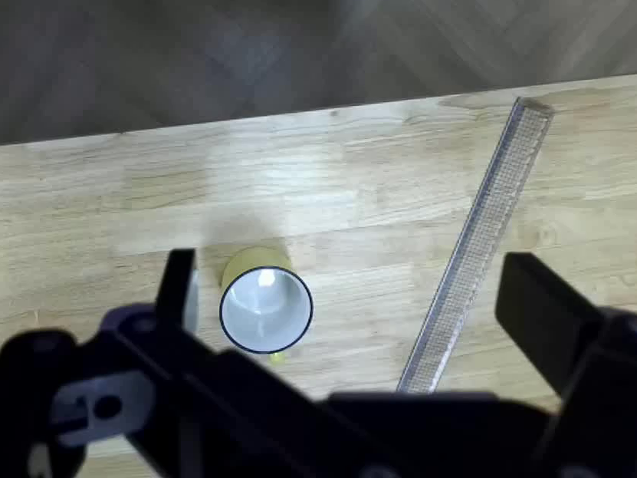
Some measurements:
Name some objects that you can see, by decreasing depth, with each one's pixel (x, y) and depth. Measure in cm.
- yellow enamel mug: [265, 307]; 65.5 cm
- clear plastic ruler: [512, 161]; 63.8 cm

